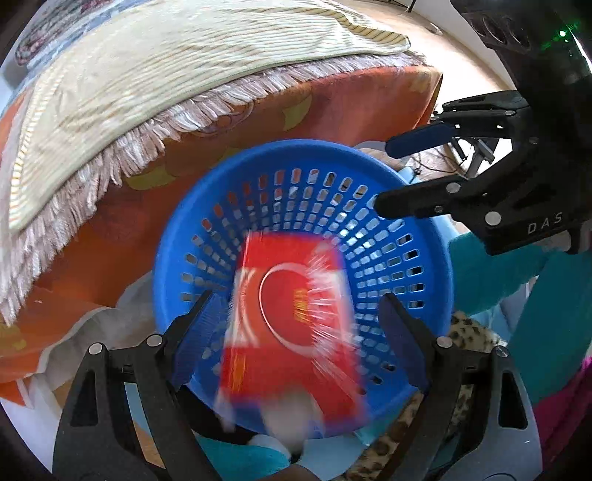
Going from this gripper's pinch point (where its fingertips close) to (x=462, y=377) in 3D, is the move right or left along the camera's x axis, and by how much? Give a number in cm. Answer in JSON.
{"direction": "right", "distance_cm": 5.3}

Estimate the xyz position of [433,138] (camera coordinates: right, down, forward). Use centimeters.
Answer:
(10.2, -7.1, 13.7)

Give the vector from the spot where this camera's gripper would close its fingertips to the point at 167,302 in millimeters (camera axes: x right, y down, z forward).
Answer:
(-95, 16, 14)

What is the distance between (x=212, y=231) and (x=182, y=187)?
61mm

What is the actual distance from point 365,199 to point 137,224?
8.91 inches

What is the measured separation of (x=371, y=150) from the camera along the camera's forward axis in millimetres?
428

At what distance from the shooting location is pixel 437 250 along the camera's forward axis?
0.184 m

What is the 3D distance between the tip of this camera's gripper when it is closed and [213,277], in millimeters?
171

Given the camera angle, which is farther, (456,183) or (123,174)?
(123,174)

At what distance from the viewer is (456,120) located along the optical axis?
0.391ft

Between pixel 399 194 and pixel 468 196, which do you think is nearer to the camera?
pixel 468 196

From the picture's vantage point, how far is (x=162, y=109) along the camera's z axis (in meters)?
0.124

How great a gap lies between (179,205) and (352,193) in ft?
0.572

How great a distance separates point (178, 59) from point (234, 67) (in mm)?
63

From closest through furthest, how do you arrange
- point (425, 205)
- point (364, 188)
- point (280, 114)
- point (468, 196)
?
point (468, 196) → point (425, 205) → point (280, 114) → point (364, 188)

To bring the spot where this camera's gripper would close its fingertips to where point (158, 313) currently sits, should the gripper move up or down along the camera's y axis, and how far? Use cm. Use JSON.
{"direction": "down", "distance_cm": 2.3}

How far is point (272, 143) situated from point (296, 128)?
3.6 centimetres

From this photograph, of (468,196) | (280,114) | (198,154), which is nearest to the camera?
(468,196)

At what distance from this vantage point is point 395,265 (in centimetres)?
24.9

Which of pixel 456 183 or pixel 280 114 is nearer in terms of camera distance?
pixel 456 183

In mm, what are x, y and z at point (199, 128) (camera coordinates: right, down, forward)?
(-63, -69, 127)

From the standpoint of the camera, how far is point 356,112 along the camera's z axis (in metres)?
0.246

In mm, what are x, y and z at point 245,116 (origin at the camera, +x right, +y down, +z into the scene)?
(-37, -86, 149)

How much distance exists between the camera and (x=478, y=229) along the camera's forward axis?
74mm

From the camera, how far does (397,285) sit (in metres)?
0.246

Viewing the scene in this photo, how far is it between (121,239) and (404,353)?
217 millimetres

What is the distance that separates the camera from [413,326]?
0.079m
